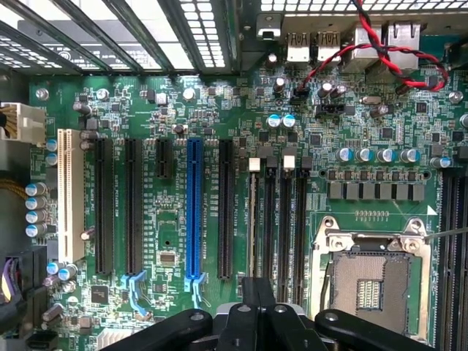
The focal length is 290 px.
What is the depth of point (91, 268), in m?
0.198
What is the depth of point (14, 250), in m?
0.188
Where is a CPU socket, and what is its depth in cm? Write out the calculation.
Pixel: (373, 281)
Opposite edges: (311, 272), (429, 279)
Size in pixels = √((429 - 311)² + (279 - 272)²) = 118 px
Real size ≈ 7.7 cm
Depth = focal length × real size / size in pixels = 290 × 7.7 / 118 = 18.9 cm
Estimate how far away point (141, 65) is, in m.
0.179
